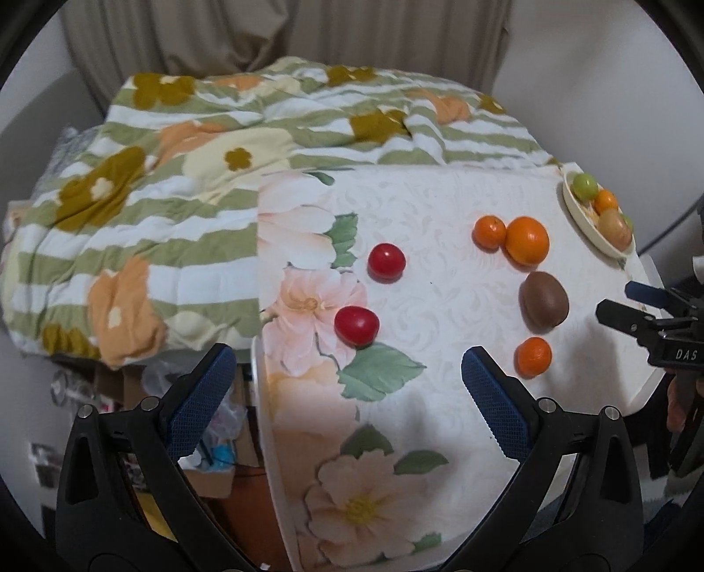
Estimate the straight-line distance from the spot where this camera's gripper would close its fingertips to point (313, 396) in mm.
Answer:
87

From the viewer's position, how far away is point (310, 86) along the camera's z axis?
0.808 metres

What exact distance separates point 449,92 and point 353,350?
3.726ft

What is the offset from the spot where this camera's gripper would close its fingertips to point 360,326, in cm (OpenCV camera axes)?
(0.8, 0.7, 6.7)

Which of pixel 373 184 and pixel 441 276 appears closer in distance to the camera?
pixel 441 276

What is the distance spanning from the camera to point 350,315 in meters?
0.201

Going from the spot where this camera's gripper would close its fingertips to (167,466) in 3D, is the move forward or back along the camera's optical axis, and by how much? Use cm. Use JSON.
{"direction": "back", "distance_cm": 9.1}

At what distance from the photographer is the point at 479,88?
1.137m

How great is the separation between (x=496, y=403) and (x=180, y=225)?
598 mm

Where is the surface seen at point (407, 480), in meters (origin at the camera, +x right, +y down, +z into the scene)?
(0.043, 0.160, 0.156)

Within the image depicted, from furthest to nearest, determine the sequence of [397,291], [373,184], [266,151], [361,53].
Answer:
[361,53]
[266,151]
[373,184]
[397,291]

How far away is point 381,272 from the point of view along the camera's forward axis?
0.231 meters

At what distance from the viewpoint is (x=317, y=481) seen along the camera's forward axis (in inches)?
6.00

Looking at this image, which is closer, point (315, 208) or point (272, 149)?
point (315, 208)

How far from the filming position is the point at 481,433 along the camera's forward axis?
0.577 feet

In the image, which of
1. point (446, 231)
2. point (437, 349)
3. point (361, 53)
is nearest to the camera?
point (437, 349)

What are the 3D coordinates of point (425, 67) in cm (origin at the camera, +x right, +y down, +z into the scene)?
(40.1, -108.3, 111.1)

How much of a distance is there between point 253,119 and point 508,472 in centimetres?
91.1

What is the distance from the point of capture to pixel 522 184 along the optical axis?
1.149ft

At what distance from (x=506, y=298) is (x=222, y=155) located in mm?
619

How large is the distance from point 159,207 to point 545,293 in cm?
69.6

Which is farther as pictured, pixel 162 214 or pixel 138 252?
pixel 162 214

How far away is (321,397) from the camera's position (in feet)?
0.615

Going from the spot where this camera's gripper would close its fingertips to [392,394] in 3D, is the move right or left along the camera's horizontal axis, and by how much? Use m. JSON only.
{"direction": "right", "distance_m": 0.033}

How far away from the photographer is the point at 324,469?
0.519 ft

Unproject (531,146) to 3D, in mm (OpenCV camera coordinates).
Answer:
(668, -453, 757)

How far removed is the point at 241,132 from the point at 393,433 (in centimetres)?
68.5
